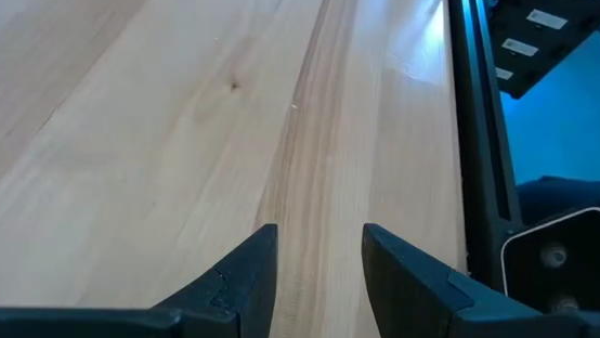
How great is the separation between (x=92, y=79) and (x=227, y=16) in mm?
85

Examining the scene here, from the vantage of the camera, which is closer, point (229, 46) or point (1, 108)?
point (1, 108)

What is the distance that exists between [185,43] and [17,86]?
79 mm

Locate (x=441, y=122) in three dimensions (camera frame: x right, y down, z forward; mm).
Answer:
(80, -26, 202)

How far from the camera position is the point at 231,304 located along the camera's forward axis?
2.31 inches

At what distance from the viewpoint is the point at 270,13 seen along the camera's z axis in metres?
0.21

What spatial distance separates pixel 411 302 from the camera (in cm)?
7.2

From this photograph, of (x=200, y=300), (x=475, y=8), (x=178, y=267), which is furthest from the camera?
(x=475, y=8)

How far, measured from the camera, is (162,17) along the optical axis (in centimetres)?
19.1

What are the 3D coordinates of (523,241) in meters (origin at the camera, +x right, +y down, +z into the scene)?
(0.085, 0.027, 0.135)

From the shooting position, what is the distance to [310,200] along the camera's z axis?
0.15 metres

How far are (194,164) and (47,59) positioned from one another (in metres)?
0.09

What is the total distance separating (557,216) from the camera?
12.7cm

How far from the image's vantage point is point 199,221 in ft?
0.44

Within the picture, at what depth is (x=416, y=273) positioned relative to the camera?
0.07 m

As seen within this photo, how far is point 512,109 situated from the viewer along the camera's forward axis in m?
1.58

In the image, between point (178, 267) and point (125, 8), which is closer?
point (178, 267)

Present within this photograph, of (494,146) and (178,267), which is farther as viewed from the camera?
(494,146)

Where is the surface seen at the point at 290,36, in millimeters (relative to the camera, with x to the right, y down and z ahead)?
(-6, -78, 208)

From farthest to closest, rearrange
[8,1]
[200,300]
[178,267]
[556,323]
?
[8,1], [178,267], [200,300], [556,323]

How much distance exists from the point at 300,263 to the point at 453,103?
14.1 centimetres

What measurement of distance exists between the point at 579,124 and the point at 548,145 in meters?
0.31

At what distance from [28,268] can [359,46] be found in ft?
0.66
